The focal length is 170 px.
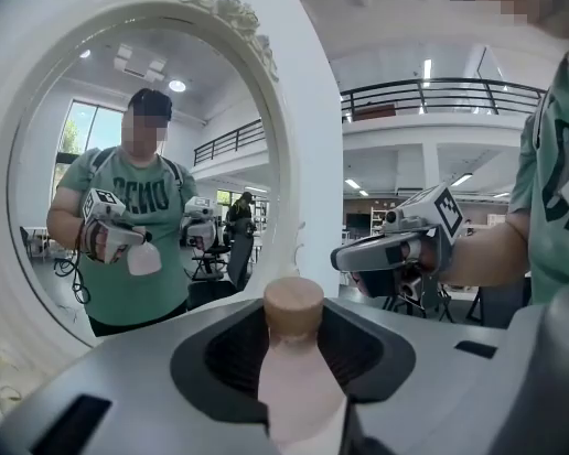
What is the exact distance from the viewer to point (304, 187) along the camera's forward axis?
1.530 ft

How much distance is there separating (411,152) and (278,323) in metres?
3.322

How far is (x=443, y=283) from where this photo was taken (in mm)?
165

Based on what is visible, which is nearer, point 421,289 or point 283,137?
point 421,289

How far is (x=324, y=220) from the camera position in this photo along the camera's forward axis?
0.658m

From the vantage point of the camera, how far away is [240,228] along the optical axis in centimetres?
171.5

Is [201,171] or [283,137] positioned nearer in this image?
[283,137]

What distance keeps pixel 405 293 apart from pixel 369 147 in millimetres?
2817

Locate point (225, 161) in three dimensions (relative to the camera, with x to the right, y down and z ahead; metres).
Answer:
(-1.623, -1.782, 4.222)

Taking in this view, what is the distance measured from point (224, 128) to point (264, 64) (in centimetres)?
503.9

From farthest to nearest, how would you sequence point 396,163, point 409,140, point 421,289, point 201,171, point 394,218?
point 201,171
point 396,163
point 409,140
point 394,218
point 421,289

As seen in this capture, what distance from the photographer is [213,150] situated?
4508 millimetres

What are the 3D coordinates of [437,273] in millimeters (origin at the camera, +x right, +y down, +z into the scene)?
(193, 63, 162)

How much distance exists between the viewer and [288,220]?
1.327 feet

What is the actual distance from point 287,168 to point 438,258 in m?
0.345

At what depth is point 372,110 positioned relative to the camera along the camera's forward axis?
2385 mm

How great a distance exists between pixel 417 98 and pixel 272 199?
3444 mm

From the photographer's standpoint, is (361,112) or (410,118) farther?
(361,112)

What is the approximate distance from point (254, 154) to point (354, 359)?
4112mm

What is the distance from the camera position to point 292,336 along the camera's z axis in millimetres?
99

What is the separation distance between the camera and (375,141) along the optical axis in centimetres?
224.1

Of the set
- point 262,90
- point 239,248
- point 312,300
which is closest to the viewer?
point 312,300

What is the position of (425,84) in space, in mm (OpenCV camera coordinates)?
(2494, -2559, 1774)
